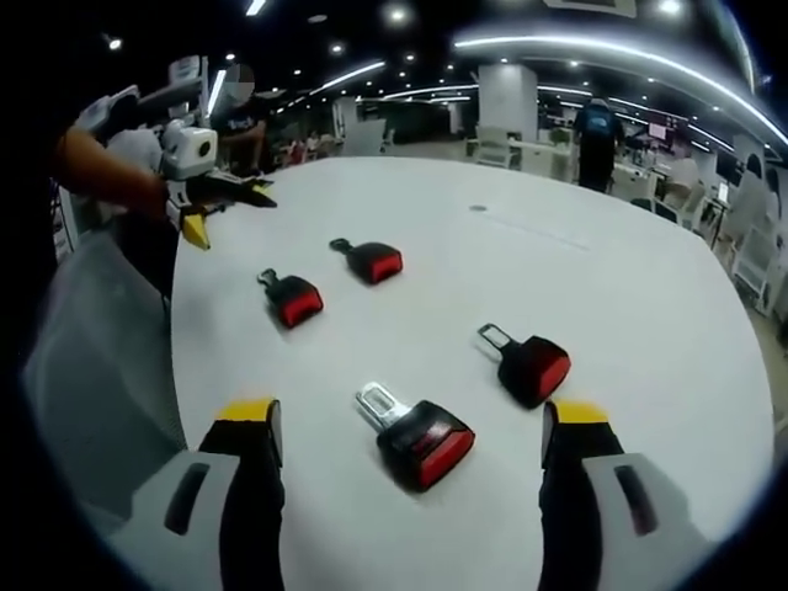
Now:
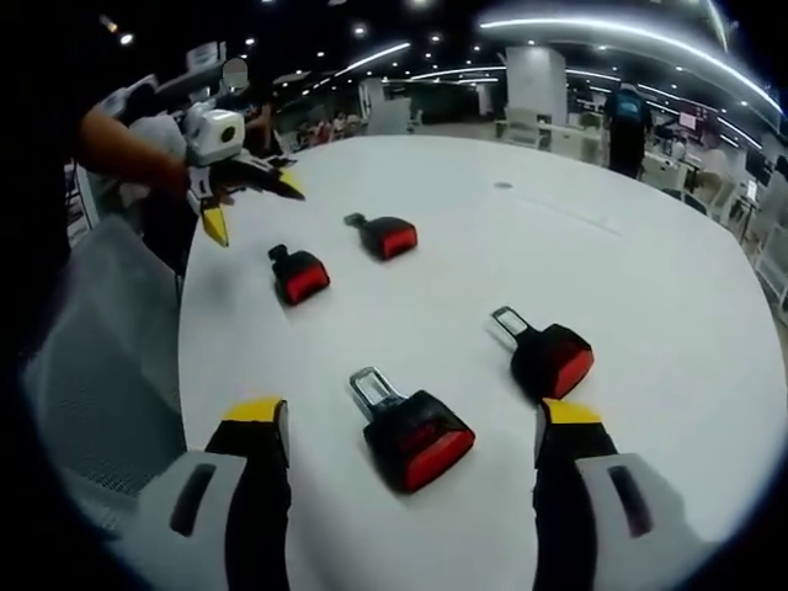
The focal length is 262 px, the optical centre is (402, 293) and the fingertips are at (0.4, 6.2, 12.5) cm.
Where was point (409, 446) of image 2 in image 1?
[419, 449]
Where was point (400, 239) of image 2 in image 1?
[387, 264]
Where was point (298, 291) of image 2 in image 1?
[294, 315]
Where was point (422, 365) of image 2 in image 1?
[419, 378]
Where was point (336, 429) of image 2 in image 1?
[348, 439]
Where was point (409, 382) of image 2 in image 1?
[410, 393]
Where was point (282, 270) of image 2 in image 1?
[276, 294]
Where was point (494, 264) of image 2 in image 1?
[474, 284]
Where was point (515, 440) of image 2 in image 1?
[510, 440]
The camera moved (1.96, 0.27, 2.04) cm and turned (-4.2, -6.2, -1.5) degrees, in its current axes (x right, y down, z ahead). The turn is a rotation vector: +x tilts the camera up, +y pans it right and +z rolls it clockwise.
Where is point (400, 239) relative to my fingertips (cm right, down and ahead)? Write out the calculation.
Same point in image 1: (387, 264)
Lens distortion: small
With the camera's turn undone = (387, 264) rotated by (4.2, 6.2, 1.5) degrees = (416, 244)
Parallax in x = 416 - 400 = 16 px
Pixels from centre = 416 - 402 = 14 px
Depth = (focal length × move right - pixels from centre × move ahead) / parallax = (262 × 1.96 - 14 × 2.04) / 16 = (513.52 - 28.56) / 16 = 484.96 / 16 = 30.3 cm
Right of the camera = (x - centre x) × depth / focal length = (400 - 402) × 30.3 / 262 = -0.2 cm
Down from the camera = (y - centre y) × depth / focal length = (239 - 293) × 30.3 / 262 = -6.2 cm
From the fingertips = (right, down, depth) - fingertips = (-0.2, -6.2, 30.3) - (0.4, 6.2, 12.5) = (-0.6, -12.4, 17.8) cm
Would closing now pinch that exact spot? no
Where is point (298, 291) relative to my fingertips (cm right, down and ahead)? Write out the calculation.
Same point in image 1: (294, 315)
Lens distortion: small
With the camera's turn undone = (294, 315) rotated by (4.2, 6.2, 1.5) degrees = (326, 293)
Parallax in x = 326 - 298 = 28 px
Pixels from centre = 326 - 402 = -76 px
Depth = (focal length × move right - pixels from centre × move ahead) / parallax = (262 × 1.96 - (-76) × 2.04) / 28 = (513.52 - (-155.04)) / 28 = 668.56 / 28 = 23.9 cm
Right of the camera ≈ -10.0 cm
Down from the camera ≈ -0.2 cm
From the fingertips = (right, down, depth) - fingertips = (-10.0, -0.2, 23.9) - (0.4, 6.2, 12.5) = (-10.4, -6.4, 11.4) cm
Would closing now pinch that exact spot? no
